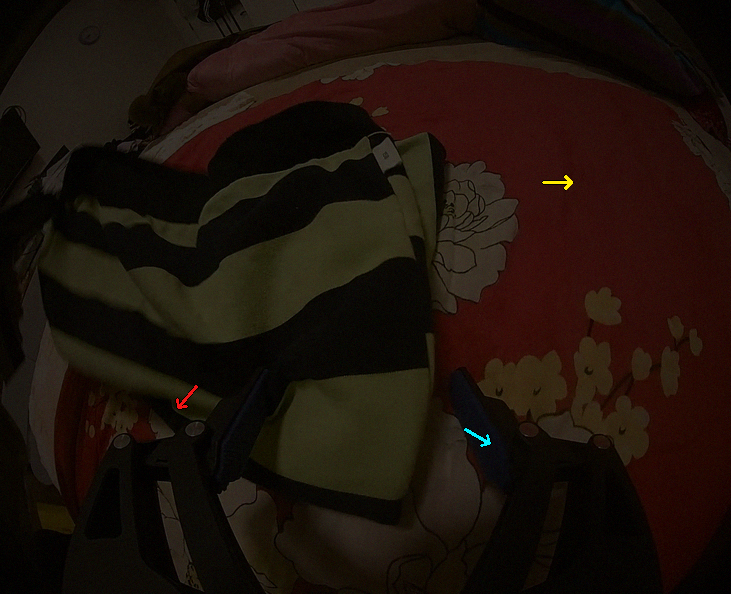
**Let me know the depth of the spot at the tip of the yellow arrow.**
Around 13.5 cm.

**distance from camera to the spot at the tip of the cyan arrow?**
I'd say 7.0 cm.

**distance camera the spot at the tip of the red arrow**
11.4 cm.

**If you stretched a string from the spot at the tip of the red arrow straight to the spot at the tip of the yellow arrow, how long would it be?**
That's roughly 26.9 cm.

